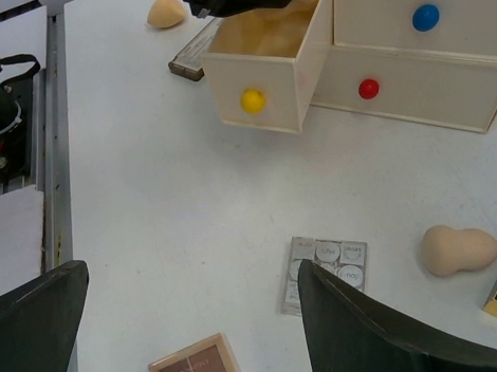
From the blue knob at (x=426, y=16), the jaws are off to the left as seen in the photo.
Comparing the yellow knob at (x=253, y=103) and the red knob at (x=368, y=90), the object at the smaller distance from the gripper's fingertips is the yellow knob.
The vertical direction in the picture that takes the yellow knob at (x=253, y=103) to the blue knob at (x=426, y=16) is up.
